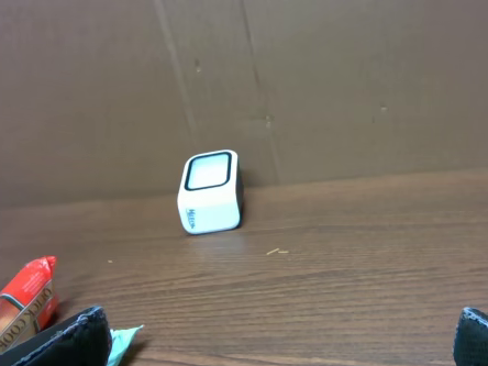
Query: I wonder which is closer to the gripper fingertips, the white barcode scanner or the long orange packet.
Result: The long orange packet.
